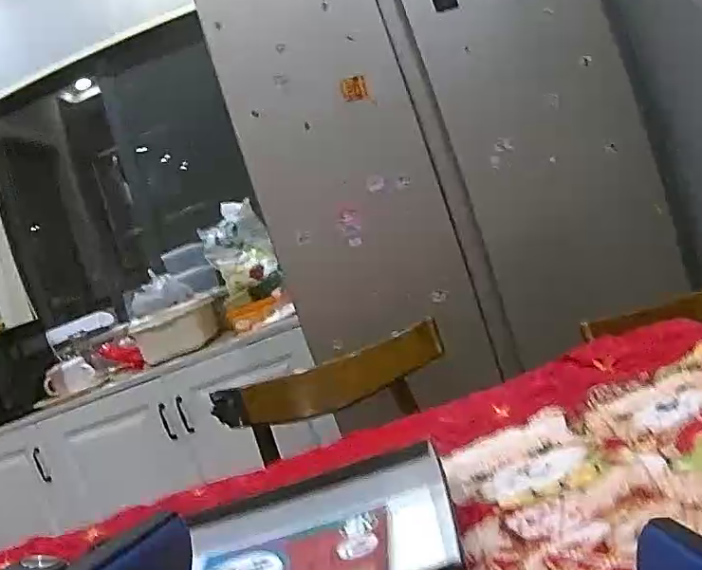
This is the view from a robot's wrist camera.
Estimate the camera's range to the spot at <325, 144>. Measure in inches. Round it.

The spot at <325, 144> sits about 63 inches away.

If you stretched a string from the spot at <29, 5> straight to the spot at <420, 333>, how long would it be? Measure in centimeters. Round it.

Roughly 209 centimeters.

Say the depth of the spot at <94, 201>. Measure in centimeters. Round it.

About 247 centimeters.

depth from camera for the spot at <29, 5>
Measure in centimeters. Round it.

Roughly 236 centimeters from the viewpoint.

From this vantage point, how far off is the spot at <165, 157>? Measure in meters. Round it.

Estimated at 2.43 meters.

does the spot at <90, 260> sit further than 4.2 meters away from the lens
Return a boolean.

false

